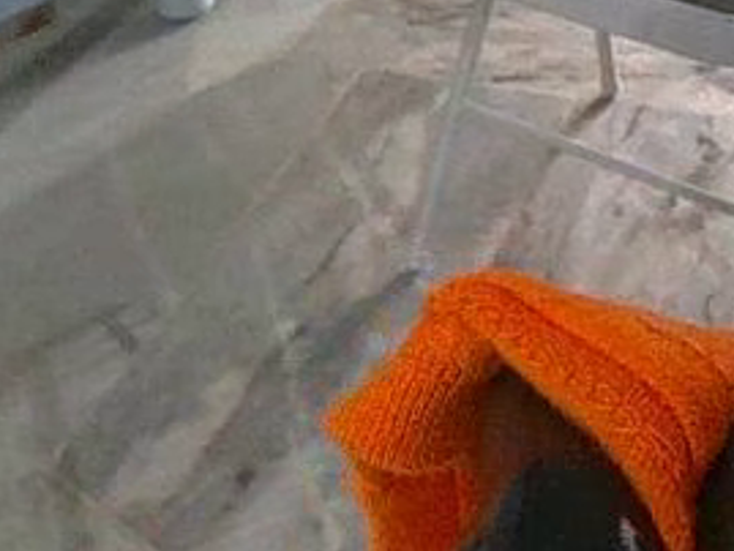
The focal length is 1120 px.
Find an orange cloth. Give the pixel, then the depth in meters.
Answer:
[571,345], 0.080 meters

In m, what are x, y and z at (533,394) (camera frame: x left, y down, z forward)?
(-0.013, 0.009, 0.083)

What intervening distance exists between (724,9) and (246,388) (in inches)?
22.21

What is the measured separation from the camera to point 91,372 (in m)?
1.123

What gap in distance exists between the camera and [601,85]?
1363mm

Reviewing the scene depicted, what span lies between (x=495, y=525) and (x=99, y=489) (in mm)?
993

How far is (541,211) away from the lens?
1207mm

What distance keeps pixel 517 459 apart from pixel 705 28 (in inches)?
30.35

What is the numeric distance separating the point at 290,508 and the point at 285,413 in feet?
0.355

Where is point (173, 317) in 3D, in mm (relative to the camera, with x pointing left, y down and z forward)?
(191, 46, 1167)

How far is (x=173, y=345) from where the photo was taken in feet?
3.730

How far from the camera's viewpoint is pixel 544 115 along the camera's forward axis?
1.340 metres

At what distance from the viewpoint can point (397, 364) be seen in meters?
0.100

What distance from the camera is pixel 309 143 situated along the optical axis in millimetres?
1357

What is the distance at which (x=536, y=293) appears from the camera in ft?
0.285
